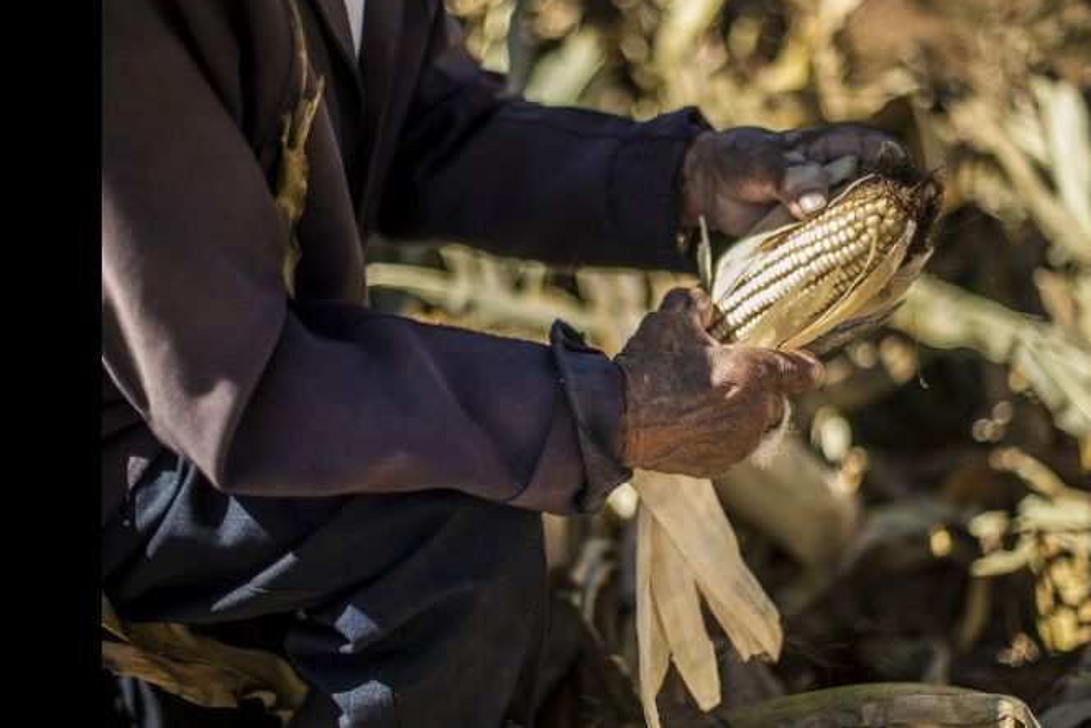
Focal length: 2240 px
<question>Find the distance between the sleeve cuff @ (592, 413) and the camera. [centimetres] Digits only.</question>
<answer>136.3</answer>
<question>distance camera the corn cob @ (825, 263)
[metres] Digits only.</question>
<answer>1.467</answer>
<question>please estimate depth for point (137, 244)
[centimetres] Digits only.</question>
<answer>125.9</answer>
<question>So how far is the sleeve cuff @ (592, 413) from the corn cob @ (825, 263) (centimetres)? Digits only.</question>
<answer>20.6</answer>
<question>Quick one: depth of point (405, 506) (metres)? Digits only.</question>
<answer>1.393</answer>
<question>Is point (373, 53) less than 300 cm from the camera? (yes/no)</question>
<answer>yes</answer>
